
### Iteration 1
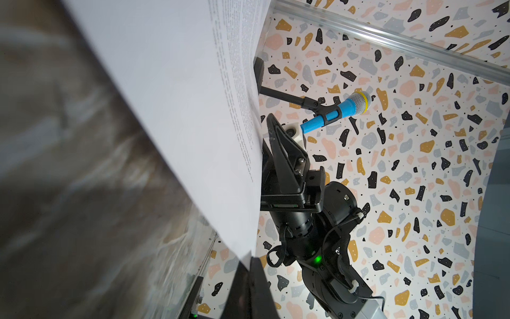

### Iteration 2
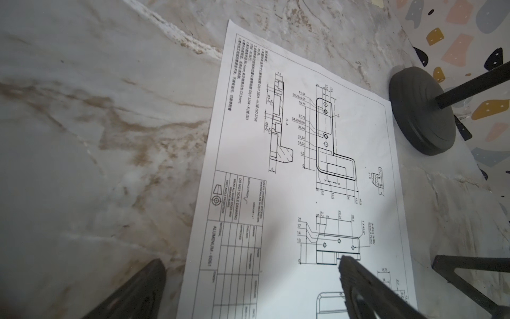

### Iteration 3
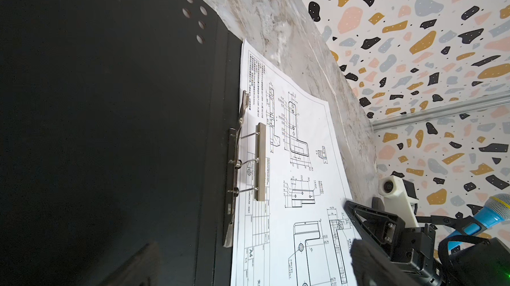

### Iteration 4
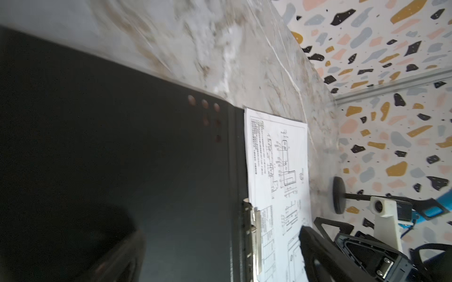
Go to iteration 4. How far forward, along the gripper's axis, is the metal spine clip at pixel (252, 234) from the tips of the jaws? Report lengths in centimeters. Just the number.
6.5
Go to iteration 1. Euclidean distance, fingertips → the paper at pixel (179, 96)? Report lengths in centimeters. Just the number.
8.5
